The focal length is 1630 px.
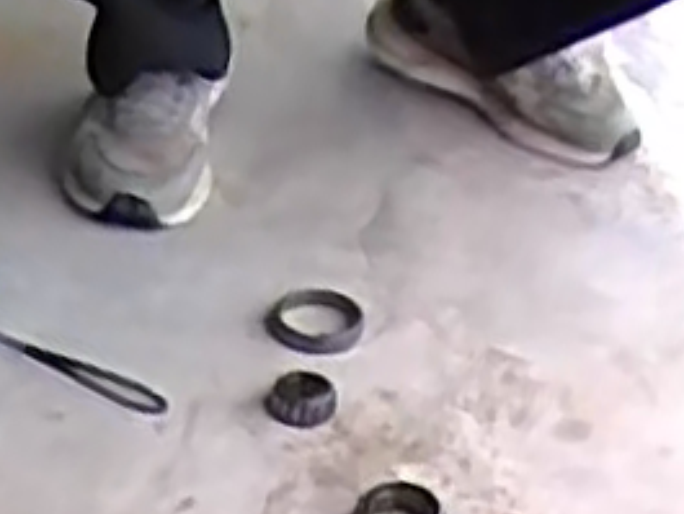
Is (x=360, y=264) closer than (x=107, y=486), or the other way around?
(x=107, y=486)

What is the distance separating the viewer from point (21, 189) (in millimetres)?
1155

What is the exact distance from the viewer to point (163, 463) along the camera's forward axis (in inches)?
37.66

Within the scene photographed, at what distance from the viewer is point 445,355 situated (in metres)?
1.123

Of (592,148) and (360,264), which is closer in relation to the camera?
(360,264)

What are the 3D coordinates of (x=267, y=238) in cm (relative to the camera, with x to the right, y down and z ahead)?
(-5.2, -1.3, 114.5)

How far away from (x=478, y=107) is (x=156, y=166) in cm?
27.1

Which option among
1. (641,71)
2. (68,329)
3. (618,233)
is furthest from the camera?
(641,71)

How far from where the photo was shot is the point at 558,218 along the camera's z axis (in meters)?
1.248

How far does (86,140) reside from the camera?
121.3cm

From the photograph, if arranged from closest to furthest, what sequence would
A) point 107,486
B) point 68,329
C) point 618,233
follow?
point 107,486 → point 68,329 → point 618,233

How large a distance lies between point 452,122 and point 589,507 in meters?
0.399

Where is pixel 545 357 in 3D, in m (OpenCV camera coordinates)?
(0.140, 0.069, 1.116)

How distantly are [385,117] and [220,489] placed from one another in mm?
494

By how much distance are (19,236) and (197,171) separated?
13.7 centimetres

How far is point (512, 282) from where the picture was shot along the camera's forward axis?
1.165 m

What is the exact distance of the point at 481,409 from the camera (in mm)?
1063

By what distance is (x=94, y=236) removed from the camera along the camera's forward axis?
1.108 metres

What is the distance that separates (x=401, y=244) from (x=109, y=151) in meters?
0.225

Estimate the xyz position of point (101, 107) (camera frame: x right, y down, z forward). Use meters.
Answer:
(-0.172, -0.108, 1.171)

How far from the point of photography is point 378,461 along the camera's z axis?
3.295 feet
